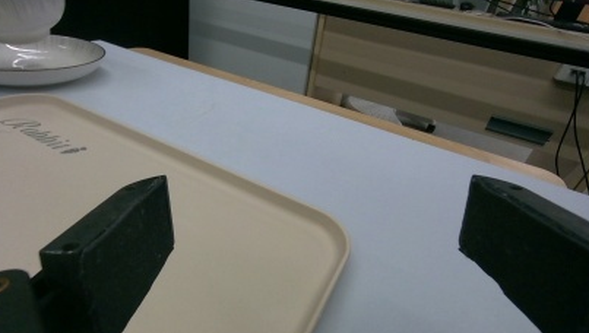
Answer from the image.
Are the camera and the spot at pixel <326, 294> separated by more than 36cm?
No

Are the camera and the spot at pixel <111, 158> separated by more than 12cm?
Yes

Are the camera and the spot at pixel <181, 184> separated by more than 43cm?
No

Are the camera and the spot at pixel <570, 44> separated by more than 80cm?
Yes

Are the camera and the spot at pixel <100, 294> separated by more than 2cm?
Yes

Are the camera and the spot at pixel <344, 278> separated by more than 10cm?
Yes

